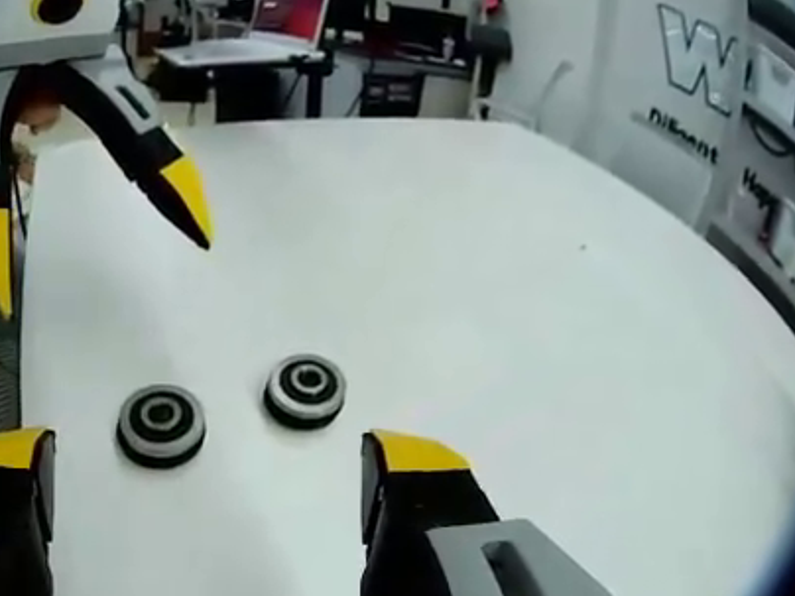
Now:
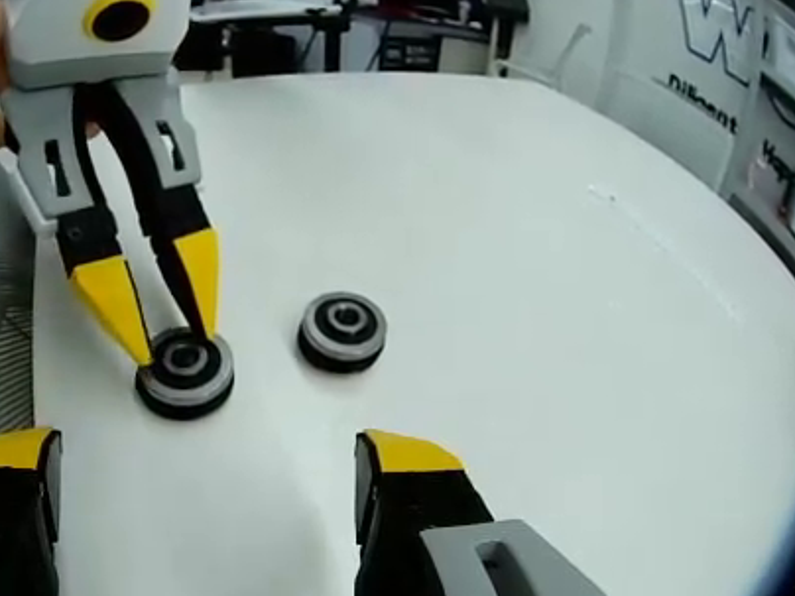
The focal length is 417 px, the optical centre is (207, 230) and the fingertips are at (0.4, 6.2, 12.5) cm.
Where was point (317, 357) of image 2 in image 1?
[282, 415]
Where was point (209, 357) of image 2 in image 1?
[182, 413]
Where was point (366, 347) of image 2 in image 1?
[327, 406]
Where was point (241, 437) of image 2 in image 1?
[212, 485]
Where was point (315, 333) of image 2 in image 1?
[280, 394]
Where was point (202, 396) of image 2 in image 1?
[175, 448]
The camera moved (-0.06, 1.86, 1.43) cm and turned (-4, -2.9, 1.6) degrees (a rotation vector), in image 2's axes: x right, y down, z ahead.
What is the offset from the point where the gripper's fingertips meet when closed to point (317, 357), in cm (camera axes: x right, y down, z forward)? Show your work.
Match in image 1: (282, 415)
Lens distortion: too large to triangulate
Depth ≈ 18.3 cm
Right of the camera ≈ 5.1 cm
Down from the camera ≈ 5.9 cm
Offset = (right, down, depth) − fingertips = (5.1, 5.9, 18.3) − (0.4, 6.2, 12.5) = (4.7, -0.3, 5.8) cm
Between the fingers? no
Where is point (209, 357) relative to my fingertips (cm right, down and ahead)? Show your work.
Match in image 1: (182, 413)
Lens distortion: too large to triangulate
Depth ≈ 17.3 cm
Right of the camera = (x − centre x) × depth / focal length = (209 − 207) × 17.3 / 417 = 0.1 cm
Down from the camera = (y − centre y) × depth / focal length = (357 − 230) × 17.3 / 417 = 5.3 cm
Offset = (right, down, depth) − fingertips = (0.1, 5.3, 17.3) − (0.4, 6.2, 12.5) = (-0.3, -0.9, 4.8) cm
Between the fingers? no
